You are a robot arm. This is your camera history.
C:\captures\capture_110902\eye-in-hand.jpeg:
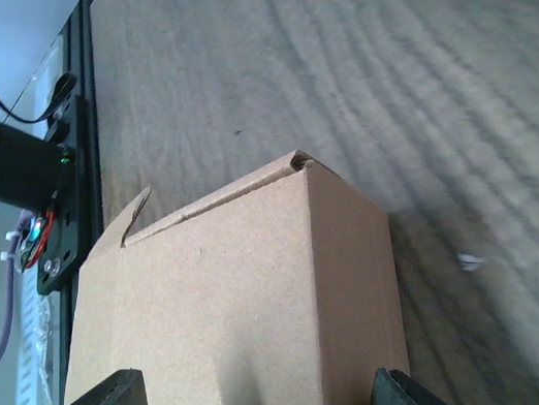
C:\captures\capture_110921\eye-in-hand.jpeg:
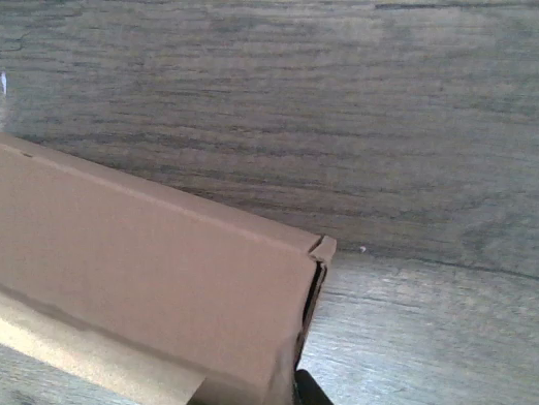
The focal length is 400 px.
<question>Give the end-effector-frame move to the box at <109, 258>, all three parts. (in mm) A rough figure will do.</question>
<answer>left: 41 mm, then up: 22 mm, then forward: 26 mm</answer>
